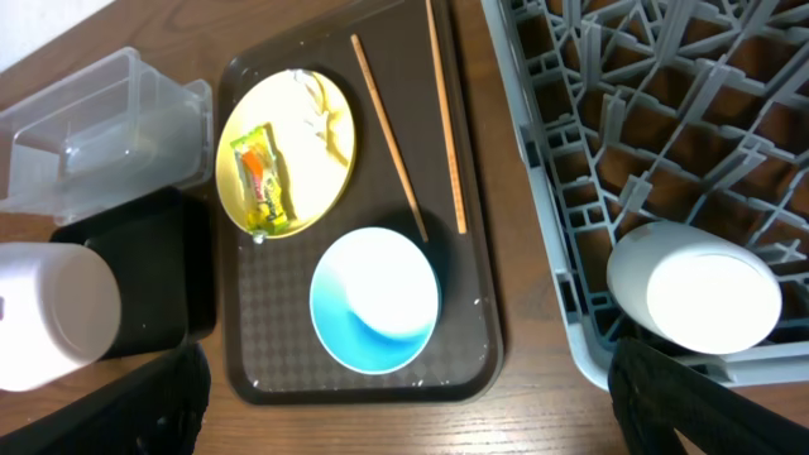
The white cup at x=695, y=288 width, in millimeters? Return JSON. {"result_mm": 58}
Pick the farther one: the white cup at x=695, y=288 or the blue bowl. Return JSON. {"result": "blue bowl"}
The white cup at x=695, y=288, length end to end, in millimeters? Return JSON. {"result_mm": 96}
